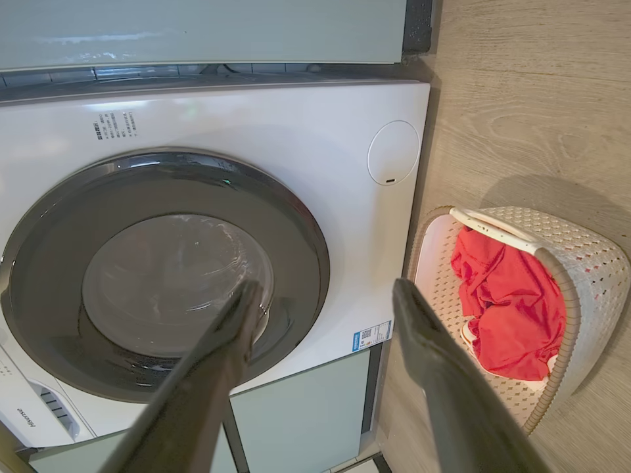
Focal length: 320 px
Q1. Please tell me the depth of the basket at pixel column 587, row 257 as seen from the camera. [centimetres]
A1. ~31.0 cm

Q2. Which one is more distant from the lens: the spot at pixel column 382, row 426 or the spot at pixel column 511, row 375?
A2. The spot at pixel column 382, row 426

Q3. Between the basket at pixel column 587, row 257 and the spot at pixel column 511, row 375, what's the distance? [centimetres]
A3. ~21.8 cm

